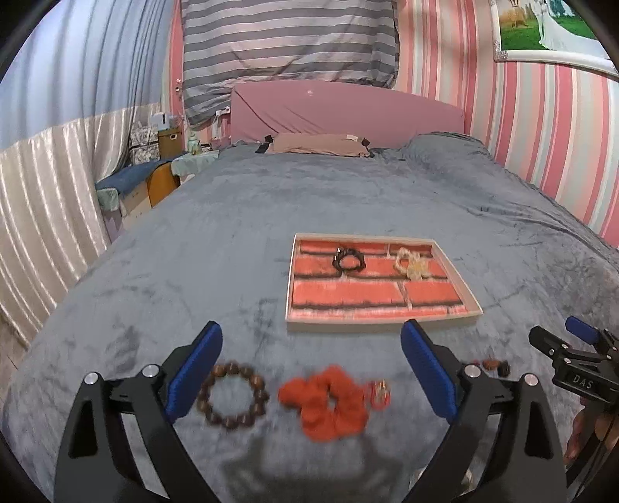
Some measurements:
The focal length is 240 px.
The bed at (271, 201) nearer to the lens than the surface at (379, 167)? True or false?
True.
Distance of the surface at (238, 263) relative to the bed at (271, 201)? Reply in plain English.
Around 33.3 centimeters, point to point.
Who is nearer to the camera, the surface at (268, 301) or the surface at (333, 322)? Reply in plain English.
The surface at (333, 322) is closer to the camera.
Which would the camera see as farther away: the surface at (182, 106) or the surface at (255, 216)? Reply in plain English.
the surface at (182, 106)
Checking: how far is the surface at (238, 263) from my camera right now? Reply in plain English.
Around 47.1 centimeters.
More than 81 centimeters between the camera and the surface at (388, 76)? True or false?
True.
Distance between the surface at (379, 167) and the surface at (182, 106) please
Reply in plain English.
My estimate is 177.5 centimeters.
